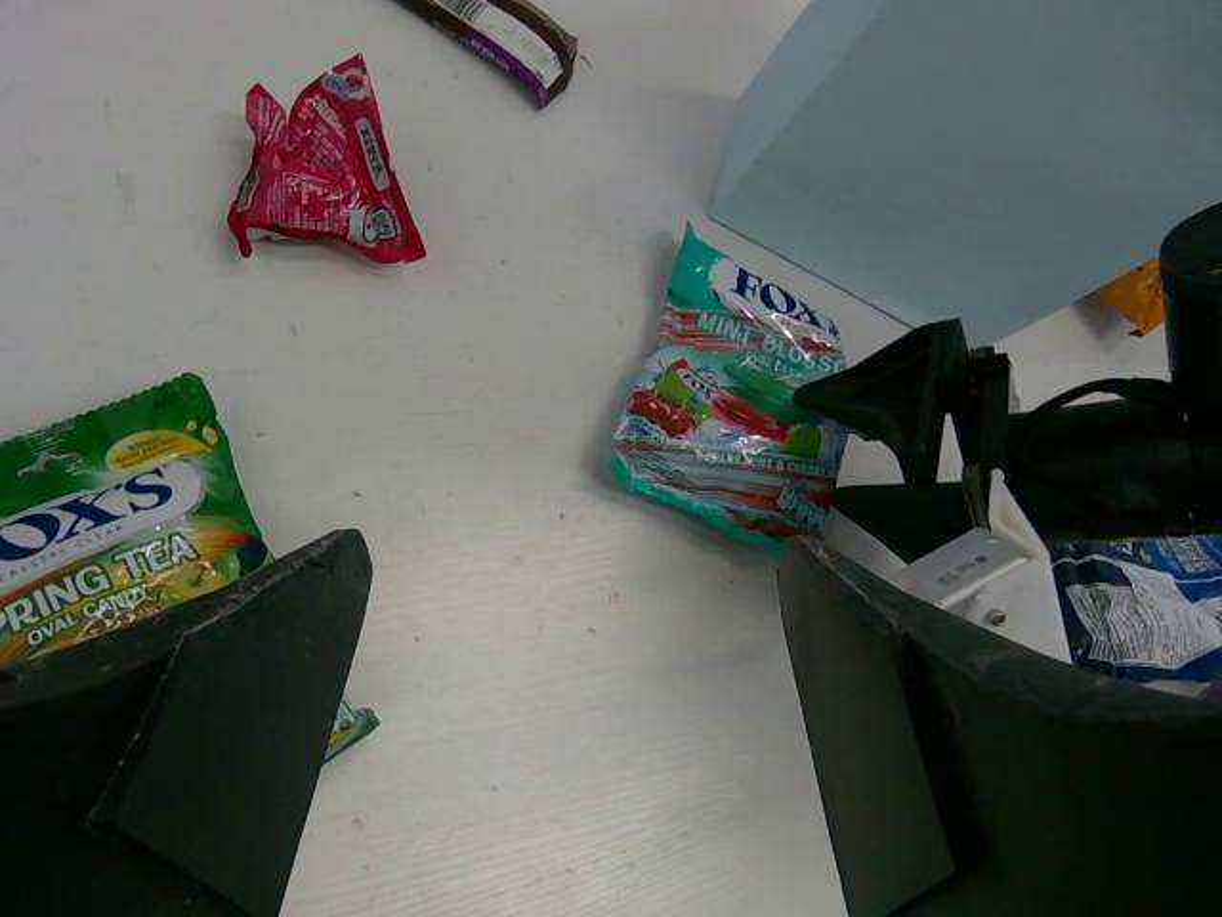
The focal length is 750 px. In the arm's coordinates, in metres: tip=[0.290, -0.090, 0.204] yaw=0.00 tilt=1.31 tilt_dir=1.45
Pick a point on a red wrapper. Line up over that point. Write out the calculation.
Red wrapper: pixel (319, 180)
Spot straight below the gripper: (405, 668)
Offset right in the image ~ -0.065 m
Offset up in the image ~ 0.200 m
Image right, in the arm's axes = (cos(yaw), sin(yaw)) = (cos(0.00), sin(0.00)) = (1.000, 0.000)
Image up, in the arm's axes = (-sin(yaw), cos(yaw)) = (0.000, 1.000)
Move = offset right * image right + offset up * image up = -0.065 * (1.000, 0.000) + 0.200 * (0.000, 1.000) = (-0.065, 0.200) m
New position = tip + move = (0.290, -0.090) + (-0.065, 0.200) = (0.225, 0.110) m
Length of the move = sqrt((-0.065)**2 + 0.200**2) = 0.210 m
Already lined up (within 0.02 m)? 0.210 >= 0.02, so no
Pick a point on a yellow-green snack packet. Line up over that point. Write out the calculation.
Yellow-green snack packet: pixel (125, 514)
Spot straight below the gripper: (405, 668)
Offset right in the image ~ -0.108 m
Offset up in the image ~ 0.042 m
Image right, in the arm's axes = (cos(yaw), sin(yaw)) = (cos(0.00), sin(0.00)) = (1.000, 0.000)
Image up, in the arm's axes = (-sin(yaw), cos(yaw)) = (0.000, 1.000)
Move = offset right * image right + offset up * image up = -0.108 * (1.000, 0.000) + 0.042 * (0.000, 1.000) = (-0.108, 0.042) m
New position = tip + move = (0.290, -0.090) + (-0.108, 0.042) = (0.182, -0.048) m
Length of the move = sqrt((-0.108)**2 + 0.042**2) = 0.116 m
Already lined up (within 0.02 m)? 0.116 >= 0.02, so no
